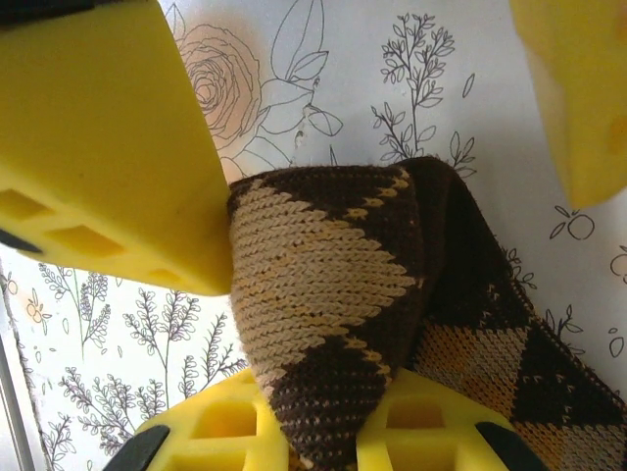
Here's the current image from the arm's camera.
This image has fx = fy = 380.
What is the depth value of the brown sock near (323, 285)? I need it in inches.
2.5 inches
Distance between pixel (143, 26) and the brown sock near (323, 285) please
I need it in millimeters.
50 millimeters
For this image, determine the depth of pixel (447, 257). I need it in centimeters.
9.2 centimeters
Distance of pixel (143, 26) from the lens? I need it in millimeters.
60 millimeters
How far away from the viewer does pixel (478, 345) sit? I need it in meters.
0.092 meters
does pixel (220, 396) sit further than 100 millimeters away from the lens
No
